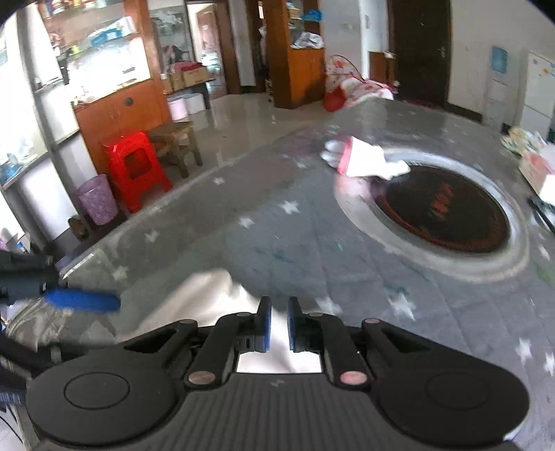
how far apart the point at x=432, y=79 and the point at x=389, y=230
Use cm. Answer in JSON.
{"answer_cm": 431.2}
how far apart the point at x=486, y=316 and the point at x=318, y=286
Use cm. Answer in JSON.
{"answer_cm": 17.3}
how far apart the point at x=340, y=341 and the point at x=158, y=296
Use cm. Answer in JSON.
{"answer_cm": 21.7}
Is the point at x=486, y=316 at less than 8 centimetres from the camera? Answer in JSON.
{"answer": false}
